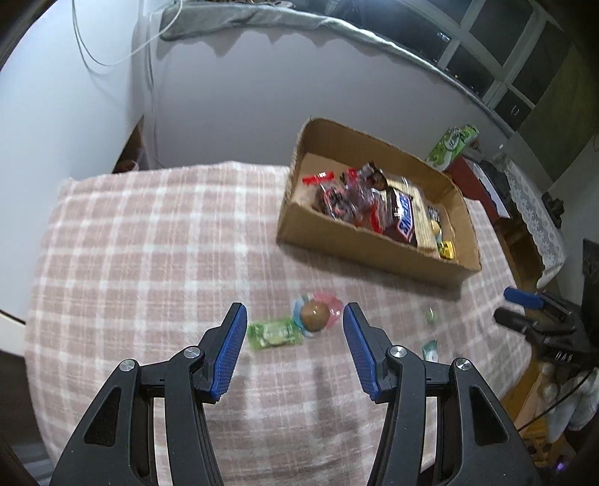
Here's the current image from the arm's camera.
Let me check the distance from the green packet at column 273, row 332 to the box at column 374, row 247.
12.1 centimetres
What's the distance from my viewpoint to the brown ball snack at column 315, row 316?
19.4 centimetres
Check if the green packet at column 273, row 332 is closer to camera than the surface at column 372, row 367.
no
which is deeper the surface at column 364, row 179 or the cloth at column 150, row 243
the surface at column 364, row 179
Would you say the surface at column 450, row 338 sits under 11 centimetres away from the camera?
no
